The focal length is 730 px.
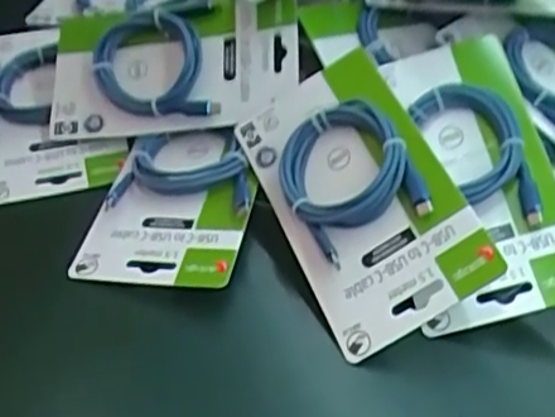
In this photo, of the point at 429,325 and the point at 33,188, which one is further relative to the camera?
the point at 33,188

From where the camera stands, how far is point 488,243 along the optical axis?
0.381 metres

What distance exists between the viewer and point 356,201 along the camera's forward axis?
1.347 ft

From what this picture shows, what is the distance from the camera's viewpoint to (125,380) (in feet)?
1.497

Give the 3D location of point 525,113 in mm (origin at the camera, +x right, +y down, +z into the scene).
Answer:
(147, -57, 432)

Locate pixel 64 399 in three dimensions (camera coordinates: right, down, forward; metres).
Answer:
(-0.142, 0.128, 0.489)

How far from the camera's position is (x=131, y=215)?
0.457m

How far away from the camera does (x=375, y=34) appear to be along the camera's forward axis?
0.493 metres

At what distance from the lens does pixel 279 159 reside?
1.494 feet

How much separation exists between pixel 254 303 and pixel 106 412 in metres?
0.126

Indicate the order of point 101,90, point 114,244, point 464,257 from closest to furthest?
point 464,257, point 114,244, point 101,90

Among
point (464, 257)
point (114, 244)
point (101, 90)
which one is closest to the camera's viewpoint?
point (464, 257)

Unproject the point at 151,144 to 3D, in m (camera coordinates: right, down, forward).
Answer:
(-0.084, -0.043, 0.489)

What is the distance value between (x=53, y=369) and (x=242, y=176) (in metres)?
0.181

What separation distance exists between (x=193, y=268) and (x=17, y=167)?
0.165 m

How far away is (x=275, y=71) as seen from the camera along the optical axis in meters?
0.493

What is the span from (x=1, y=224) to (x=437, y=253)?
273mm

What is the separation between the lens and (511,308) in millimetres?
404

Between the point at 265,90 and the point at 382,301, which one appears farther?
the point at 265,90

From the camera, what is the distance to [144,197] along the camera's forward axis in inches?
18.50

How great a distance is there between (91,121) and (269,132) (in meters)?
0.132

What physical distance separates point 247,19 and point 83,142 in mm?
143
